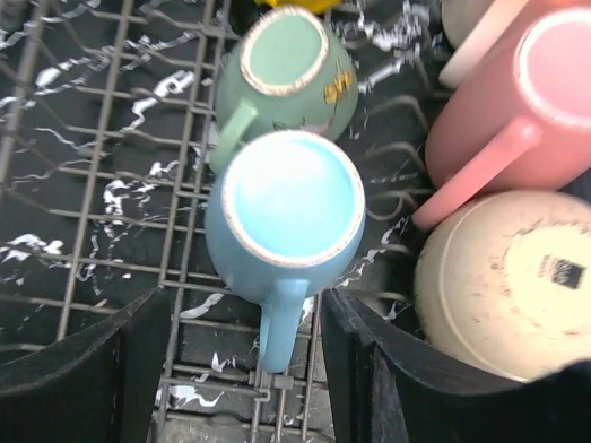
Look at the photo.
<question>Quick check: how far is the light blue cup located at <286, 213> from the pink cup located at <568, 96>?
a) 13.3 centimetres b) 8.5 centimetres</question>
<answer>a) 13.3 centimetres</answer>
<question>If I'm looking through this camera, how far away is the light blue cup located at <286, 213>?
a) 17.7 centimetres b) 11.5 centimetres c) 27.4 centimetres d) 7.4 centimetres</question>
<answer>a) 17.7 centimetres</answer>
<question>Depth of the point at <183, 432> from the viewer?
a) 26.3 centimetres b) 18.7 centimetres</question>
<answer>a) 26.3 centimetres</answer>
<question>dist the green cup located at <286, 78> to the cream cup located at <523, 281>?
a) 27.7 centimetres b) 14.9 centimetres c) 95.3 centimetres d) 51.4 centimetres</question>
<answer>b) 14.9 centimetres</answer>
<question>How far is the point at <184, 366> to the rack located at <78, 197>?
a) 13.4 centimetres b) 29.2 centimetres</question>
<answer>a) 13.4 centimetres</answer>
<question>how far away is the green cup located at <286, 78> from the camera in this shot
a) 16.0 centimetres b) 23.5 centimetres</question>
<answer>b) 23.5 centimetres</answer>
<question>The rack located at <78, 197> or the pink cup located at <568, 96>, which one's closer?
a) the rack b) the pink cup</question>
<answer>b) the pink cup</answer>
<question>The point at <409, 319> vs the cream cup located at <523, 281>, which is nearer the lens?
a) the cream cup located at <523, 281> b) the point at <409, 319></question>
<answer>a) the cream cup located at <523, 281></answer>
